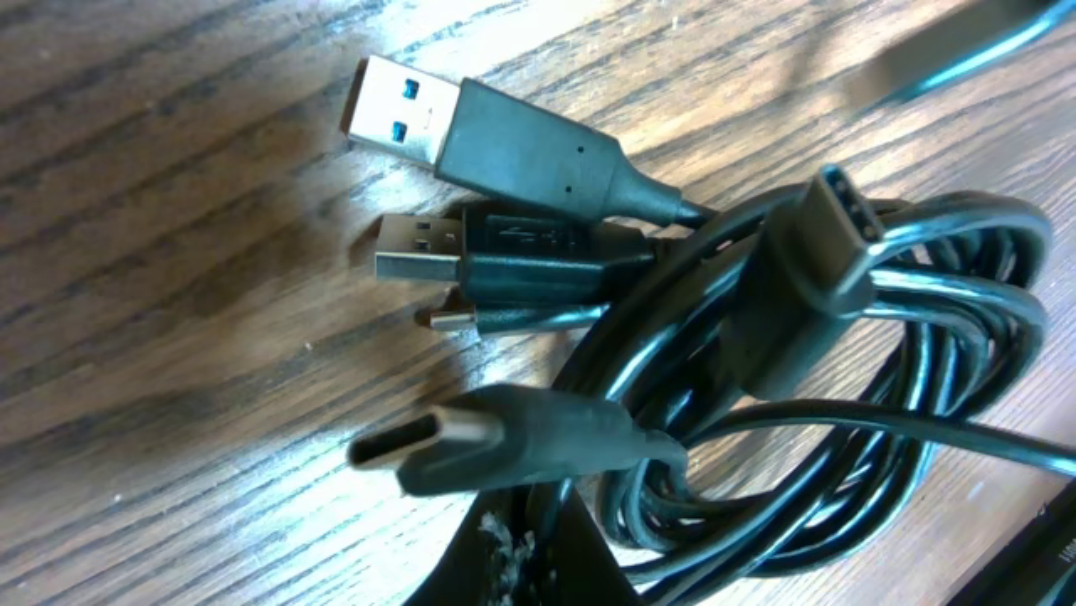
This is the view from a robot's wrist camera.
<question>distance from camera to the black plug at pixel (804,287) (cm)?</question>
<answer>7.0</answer>
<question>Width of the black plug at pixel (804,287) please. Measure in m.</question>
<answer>0.016</answer>
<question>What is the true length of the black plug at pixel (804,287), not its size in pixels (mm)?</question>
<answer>30</answer>
